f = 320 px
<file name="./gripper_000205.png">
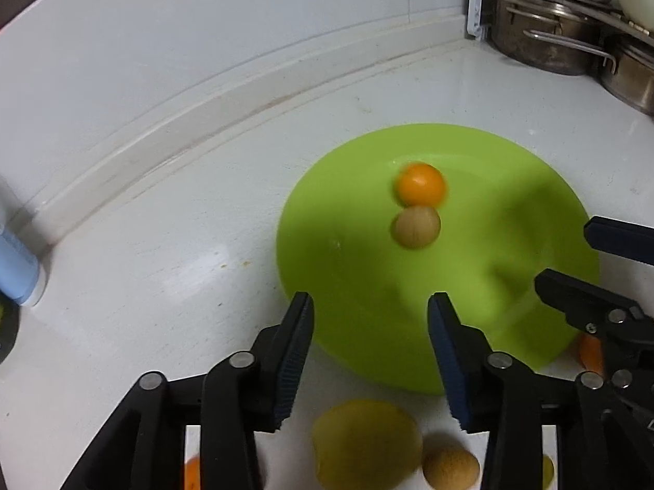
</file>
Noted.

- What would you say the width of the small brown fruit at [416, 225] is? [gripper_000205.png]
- The real width of the small brown fruit at [416, 225] is roughly 3.4 centimeters.
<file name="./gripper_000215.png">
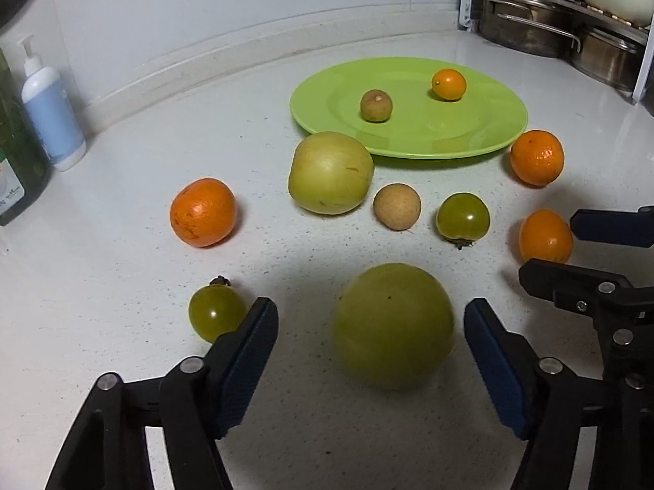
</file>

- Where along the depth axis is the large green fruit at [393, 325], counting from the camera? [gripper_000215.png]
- In camera coordinates, the large green fruit at [393, 325] has a depth of 10.0 centimeters.
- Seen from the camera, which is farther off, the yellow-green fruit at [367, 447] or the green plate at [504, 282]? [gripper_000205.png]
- Checking the yellow-green fruit at [367, 447] against the green plate at [504, 282], the farther from the camera turns out to be the green plate.
